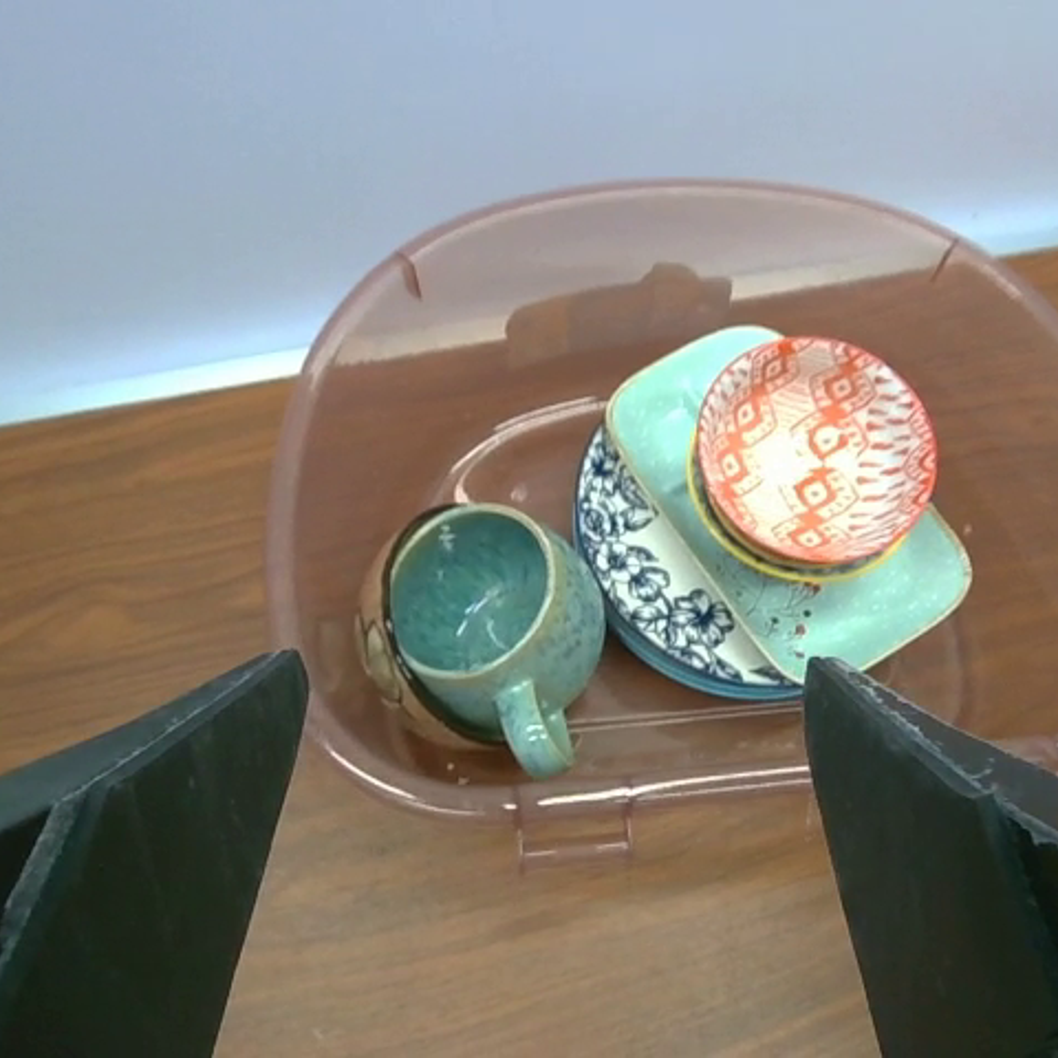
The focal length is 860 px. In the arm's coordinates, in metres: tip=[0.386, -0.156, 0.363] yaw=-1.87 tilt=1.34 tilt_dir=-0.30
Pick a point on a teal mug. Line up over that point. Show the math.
Teal mug: at (492, 600)
Spot straight below the gripper: (548, 858)
Error right in the picture ≈ -0.033 m
Error up in the picture ≈ 0.138 m
Picture right, in the arm's axes = (cos(yaw), sin(yaw)) = (cos(-1.87), sin(-1.87)) = (-0.295, -0.956)
Picture up, in the arm's axes = (-sin(yaw), cos(yaw)) = (0.956, -0.295)
Move = error right × picture right + error up × picture up = -0.033 × (-0.295, -0.956) + 0.138 × (0.956, -0.295) = (0.142, -0.009) m
Target = tip + move = (0.386, -0.156) + (0.142, -0.009) = (0.528, -0.165) m
Length of the move = √(0.142² + (-0.009)²) = 0.142 m
Lined up before moving (within 0.02 m)? 0.142 ≥ 0.02, so no
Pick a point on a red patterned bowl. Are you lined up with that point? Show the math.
Red patterned bowl: at (816, 446)
Spot straight below the gripper: (548, 858)
Error right in the picture ≈ 0.138 m
Error up in the picture ≈ 0.216 m
Picture right, in the arm's axes = (cos(yaw), sin(yaw)) = (cos(-1.87), sin(-1.87)) = (-0.295, -0.956)
Picture up, in the arm's axes = (-sin(yaw), cos(yaw)) = (0.956, -0.295)
Move = error right × picture right + error up × picture up = 0.138 × (-0.295, -0.956) + 0.216 × (0.956, -0.295) = (0.166, -0.196) m
Target = tip + move = (0.386, -0.156) + (0.166, -0.196) = (0.552, -0.352) m
Length of the move = √(0.166² + (-0.196)²) = 0.257 m
Lined up (within 0.02 m)? 0.257 ≥ 0.02, so no
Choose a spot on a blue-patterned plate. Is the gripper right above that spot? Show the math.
Blue-patterned plate: at (664, 607)
Spot straight below the gripper: (548, 858)
Error right in the picture ≈ 0.061 m
Error up in the picture ≈ 0.150 m
Picture right, in the arm's axes = (cos(yaw), sin(yaw)) = (cos(-1.87), sin(-1.87)) = (-0.295, -0.956)
Picture up, in the arm's axes = (-sin(yaw), cos(yaw)) = (0.956, -0.295)
Move = error right × picture right + error up × picture up = 0.061 × (-0.295, -0.956) + 0.150 × (0.956, -0.295) = (0.125, -0.103) m
Target = tip + move = (0.386, -0.156) + (0.125, -0.103) = (0.511, -0.259) m
Length of the move = √(0.125² + (-0.103)²) = 0.162 m
Lined up (within 0.02 m)? 0.162 ≥ 0.02, so no
